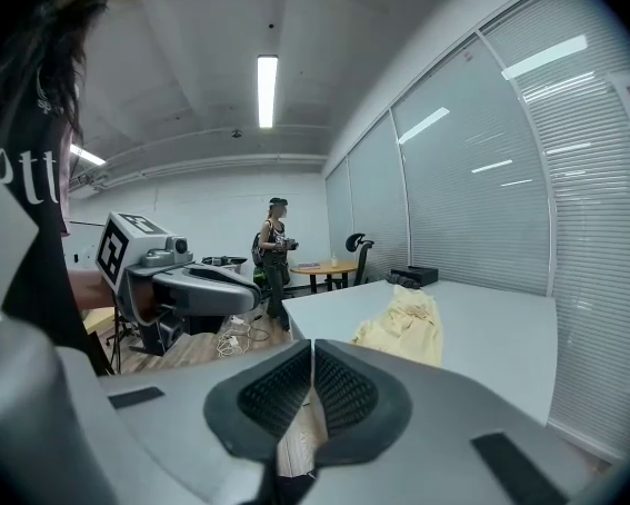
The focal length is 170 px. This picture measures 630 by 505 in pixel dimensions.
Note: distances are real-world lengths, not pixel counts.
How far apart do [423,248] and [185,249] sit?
1528 millimetres

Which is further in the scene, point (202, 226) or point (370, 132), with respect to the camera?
point (202, 226)

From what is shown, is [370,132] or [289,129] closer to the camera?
[370,132]

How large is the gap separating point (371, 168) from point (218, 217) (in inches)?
115.15

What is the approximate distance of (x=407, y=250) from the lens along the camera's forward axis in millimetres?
1465

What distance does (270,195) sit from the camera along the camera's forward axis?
334.9 cm

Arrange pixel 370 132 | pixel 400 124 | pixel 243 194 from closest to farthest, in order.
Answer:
pixel 400 124 < pixel 370 132 < pixel 243 194

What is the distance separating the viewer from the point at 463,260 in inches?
35.68

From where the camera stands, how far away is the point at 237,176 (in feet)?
10.44

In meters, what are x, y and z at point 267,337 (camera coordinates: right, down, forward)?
(-0.536, 0.949, 1.728)

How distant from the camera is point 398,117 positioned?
1267 mm

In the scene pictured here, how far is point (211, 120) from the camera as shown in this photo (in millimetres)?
2530

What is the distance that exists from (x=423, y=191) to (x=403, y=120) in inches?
28.69

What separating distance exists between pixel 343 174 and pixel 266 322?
2.54m

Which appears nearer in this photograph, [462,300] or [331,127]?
[462,300]

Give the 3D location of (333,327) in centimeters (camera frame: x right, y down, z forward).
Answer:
(6.7, 26.9, 57.0)

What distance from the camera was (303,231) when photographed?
348.9 cm

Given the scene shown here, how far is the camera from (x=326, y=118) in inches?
114.54

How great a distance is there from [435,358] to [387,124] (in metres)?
2.01

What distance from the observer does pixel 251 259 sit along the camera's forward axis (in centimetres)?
324.0

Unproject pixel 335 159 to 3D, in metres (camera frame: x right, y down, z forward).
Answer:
(0.357, -1.677, 2.805)

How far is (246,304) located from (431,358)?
0.44 m

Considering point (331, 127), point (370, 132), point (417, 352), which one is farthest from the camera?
point (331, 127)
